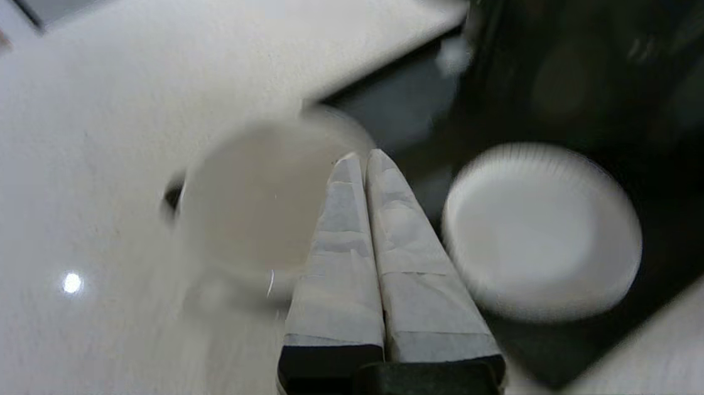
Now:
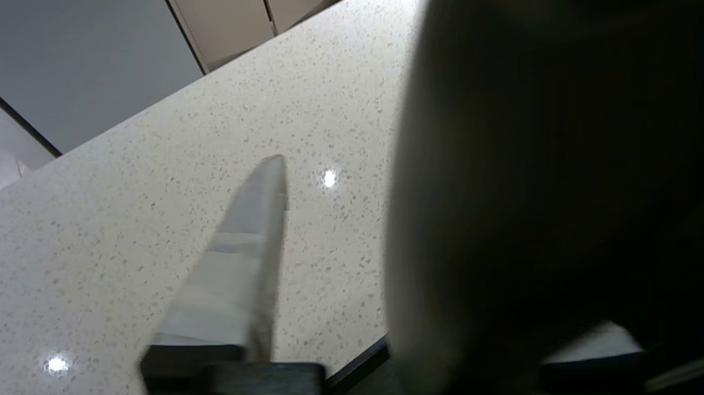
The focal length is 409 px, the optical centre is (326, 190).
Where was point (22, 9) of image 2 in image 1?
out of view
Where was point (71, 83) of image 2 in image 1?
[90, 1]
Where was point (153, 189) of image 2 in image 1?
[201, 14]
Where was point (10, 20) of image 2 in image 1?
out of view
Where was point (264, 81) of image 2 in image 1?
out of view
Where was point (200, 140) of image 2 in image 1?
out of view
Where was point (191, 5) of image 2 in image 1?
out of view
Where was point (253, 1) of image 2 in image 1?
out of view
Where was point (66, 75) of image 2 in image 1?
out of view
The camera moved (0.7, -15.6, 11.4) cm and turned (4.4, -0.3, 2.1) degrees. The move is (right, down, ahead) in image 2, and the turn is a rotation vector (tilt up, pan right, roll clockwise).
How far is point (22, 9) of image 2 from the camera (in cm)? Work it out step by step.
In image 1: out of view, so can't triangulate
Depth ≈ 111.3 cm
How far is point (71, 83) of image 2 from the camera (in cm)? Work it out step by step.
In image 1: (90, 1)
Lens distortion: small
Without the rotation = (90, 1) rotated by (-4.4, 0.3, -2.1) degrees = (94, 47)
Parallax in y = 47 - 83 = -36 px
Pixels from centre = 47 - 190 = -143 px
Depth = (focal length × move down - pixels from centre × move ahead) / parallax = (409 × (-15.6) - (-143) × 11.4) / (-36) = (-6380.4 - (-1630.2)) / (-36) = -4750.2 / (-36) = 131.9 cm
